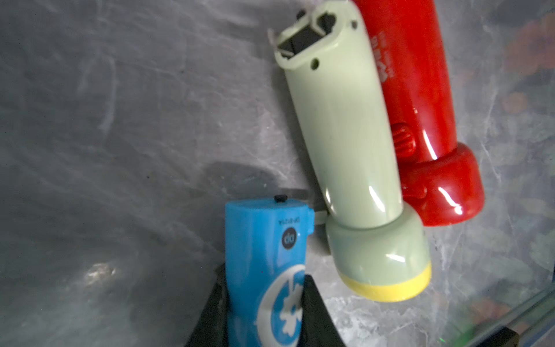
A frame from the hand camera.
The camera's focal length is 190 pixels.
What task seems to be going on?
Gripping and moving an object
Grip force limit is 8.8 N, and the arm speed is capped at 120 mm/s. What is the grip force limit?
The grip force limit is 8.8 N.
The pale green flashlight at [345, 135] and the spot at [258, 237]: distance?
5.0cm
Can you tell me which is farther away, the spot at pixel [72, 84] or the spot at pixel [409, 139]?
the spot at pixel [409, 139]
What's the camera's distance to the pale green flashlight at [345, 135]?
7.7cm
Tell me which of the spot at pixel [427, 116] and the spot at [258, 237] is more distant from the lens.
the spot at pixel [427, 116]
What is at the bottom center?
It is a blue object with a white design, between the black gripper fingers.
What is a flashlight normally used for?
It is used to shine light in dark places.
